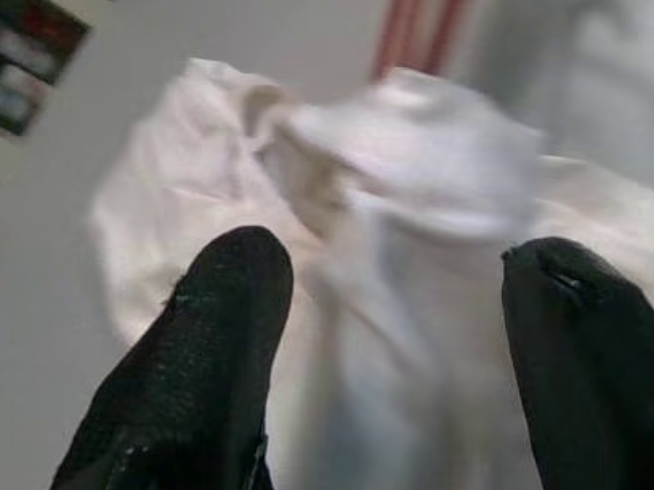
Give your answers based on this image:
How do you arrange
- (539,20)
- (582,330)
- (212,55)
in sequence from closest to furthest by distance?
1. (582,330)
2. (539,20)
3. (212,55)

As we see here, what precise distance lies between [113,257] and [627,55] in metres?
0.296

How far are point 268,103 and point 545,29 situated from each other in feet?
0.588

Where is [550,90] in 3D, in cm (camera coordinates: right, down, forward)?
(9.6, -6.6, 27.4)

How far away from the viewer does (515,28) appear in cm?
29.8

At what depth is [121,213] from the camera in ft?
1.325

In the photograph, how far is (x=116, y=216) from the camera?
0.406 m

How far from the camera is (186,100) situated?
0.403m

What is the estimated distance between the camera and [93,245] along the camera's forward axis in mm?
499

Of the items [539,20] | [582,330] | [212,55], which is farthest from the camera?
[212,55]

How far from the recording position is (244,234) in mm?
96

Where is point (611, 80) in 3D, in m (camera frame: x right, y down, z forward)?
(0.114, -0.066, 0.256)

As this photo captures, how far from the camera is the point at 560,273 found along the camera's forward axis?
8.1cm

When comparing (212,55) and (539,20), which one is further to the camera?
(212,55)

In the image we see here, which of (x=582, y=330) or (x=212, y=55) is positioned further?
(x=212, y=55)

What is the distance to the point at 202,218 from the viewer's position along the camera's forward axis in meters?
0.357

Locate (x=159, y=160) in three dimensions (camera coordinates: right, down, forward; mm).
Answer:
(-103, -52, 400)

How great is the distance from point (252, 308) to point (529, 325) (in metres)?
0.038

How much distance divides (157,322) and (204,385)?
13 mm

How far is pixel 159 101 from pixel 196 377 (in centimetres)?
48.8

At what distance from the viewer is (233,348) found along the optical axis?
0.224ft
